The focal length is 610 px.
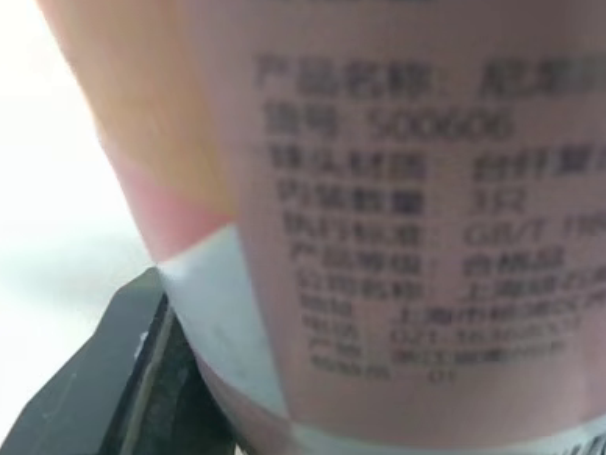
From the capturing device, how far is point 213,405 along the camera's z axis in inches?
2.77

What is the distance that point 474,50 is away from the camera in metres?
0.04

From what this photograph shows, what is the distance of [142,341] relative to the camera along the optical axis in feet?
0.21

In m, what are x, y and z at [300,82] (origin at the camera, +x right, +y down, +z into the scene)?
(0.000, -0.009, 0.040)

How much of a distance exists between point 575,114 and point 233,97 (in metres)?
0.02

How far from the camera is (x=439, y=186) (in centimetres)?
4.2

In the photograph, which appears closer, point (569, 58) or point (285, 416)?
point (569, 58)

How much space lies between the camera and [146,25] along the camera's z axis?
0.137 ft

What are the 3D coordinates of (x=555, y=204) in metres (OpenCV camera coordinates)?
(0.018, -0.002, 0.042)

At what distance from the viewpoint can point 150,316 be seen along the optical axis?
0.221ft

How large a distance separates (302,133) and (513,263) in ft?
0.06

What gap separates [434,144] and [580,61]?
0.01 metres

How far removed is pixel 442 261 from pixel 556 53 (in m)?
0.02

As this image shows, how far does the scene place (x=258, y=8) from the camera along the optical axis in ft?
0.12

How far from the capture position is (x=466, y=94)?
3.8 centimetres

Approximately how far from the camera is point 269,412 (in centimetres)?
5.8

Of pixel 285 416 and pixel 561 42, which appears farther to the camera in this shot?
pixel 285 416

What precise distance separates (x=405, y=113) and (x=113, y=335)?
4.2 cm

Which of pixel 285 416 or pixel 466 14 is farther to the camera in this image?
pixel 285 416

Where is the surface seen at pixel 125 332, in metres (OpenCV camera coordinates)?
(-0.018, 0.011, 0.066)
